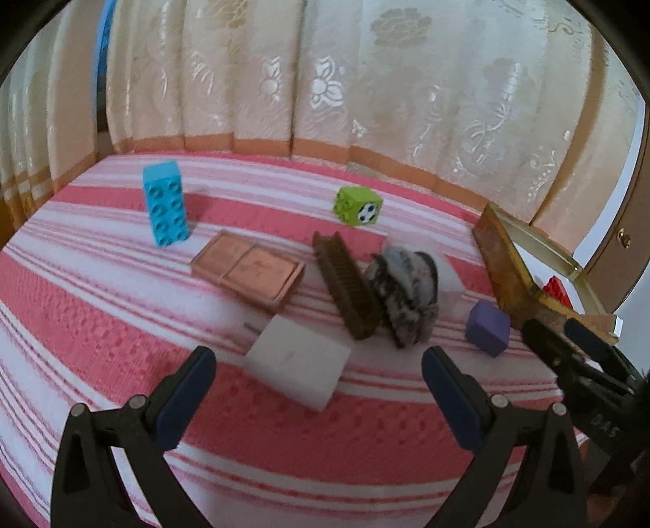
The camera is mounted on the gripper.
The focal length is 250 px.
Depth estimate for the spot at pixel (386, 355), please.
around 0.154 metres

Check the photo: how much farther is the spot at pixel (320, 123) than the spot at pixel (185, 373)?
around 0.232 metres

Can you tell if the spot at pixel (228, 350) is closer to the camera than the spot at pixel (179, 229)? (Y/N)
Y

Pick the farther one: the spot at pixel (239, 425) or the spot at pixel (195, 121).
the spot at pixel (195, 121)

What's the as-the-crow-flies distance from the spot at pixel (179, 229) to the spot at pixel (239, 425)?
around 0.160 metres

